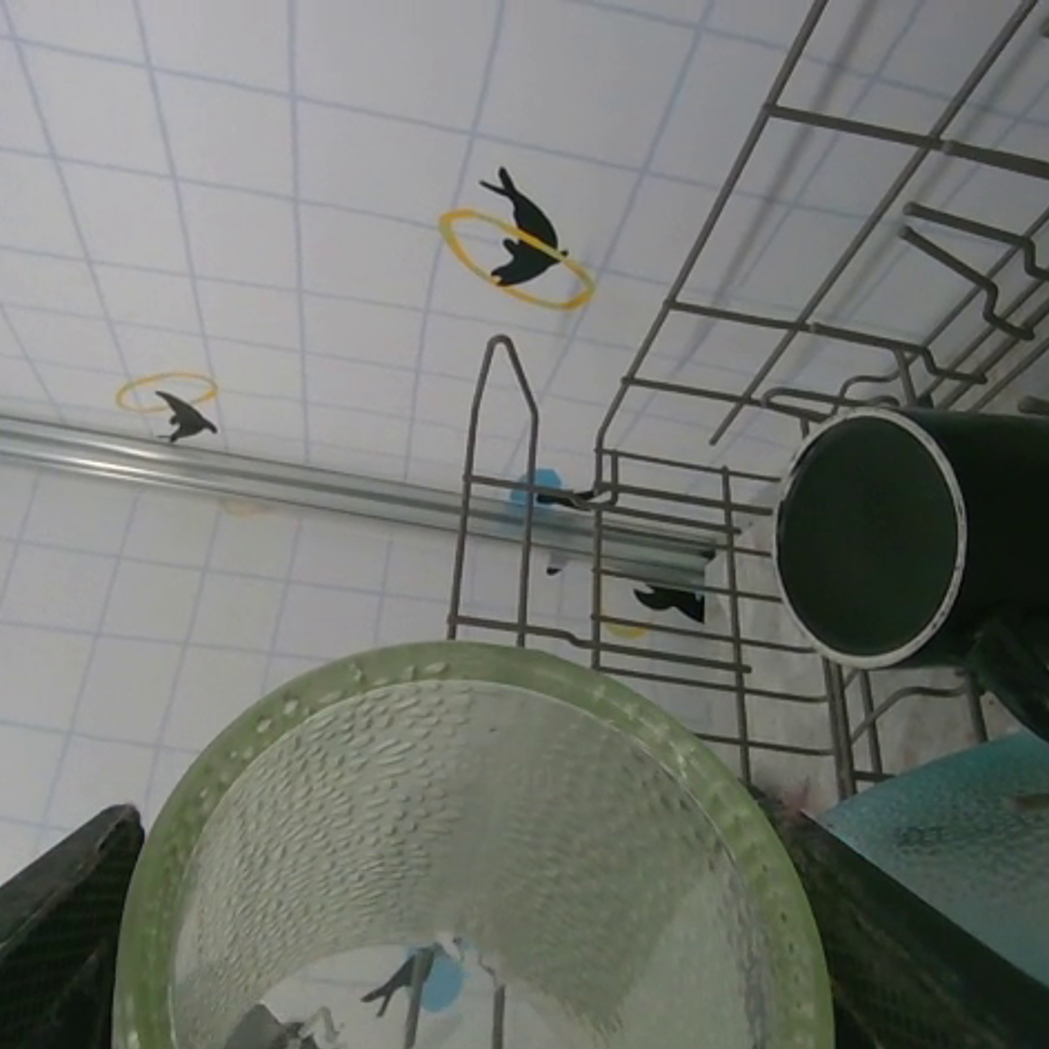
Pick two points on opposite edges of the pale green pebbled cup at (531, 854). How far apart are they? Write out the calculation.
Actual size ≈ 6.0 cm
Edges: (143, 854), (785, 854)
Size in pixels = 785 - 143 = 642 px
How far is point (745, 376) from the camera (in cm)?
58.9
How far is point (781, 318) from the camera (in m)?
0.532
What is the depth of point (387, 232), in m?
0.515
